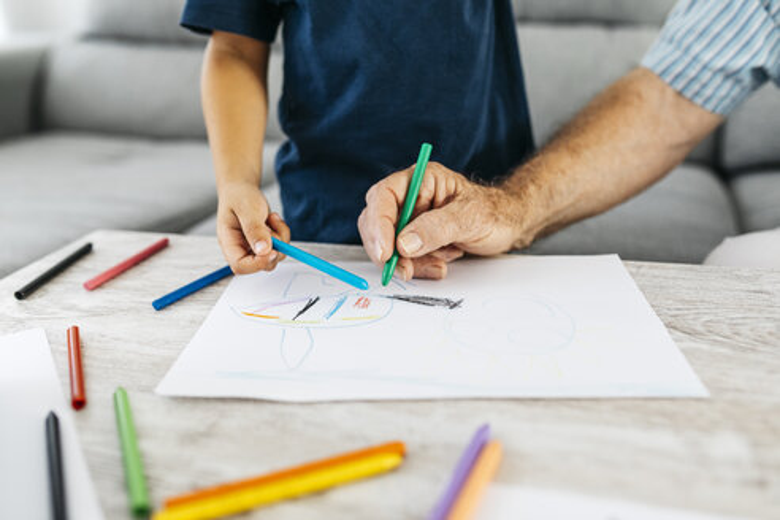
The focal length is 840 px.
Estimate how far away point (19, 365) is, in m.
0.525
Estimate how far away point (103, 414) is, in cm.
47.8
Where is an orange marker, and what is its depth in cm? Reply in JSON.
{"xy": [282, 474], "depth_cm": 42.6}
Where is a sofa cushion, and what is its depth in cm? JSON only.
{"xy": [135, 91], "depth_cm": 154.8}
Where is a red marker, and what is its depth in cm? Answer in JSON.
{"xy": [126, 265], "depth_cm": 64.9}
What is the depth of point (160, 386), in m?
0.494
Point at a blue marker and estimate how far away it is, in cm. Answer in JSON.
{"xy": [319, 263], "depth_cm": 59.4}
